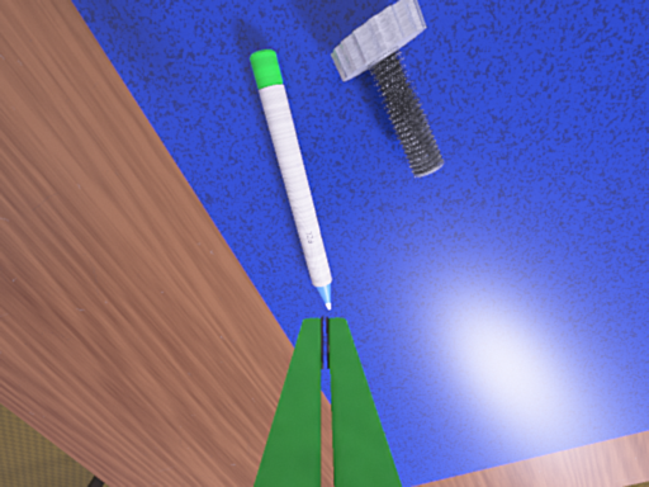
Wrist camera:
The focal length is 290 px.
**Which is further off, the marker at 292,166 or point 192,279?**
Farther: point 192,279

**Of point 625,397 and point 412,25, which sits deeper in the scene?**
point 625,397

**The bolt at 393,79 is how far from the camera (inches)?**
Its depth is about 4.8 in.

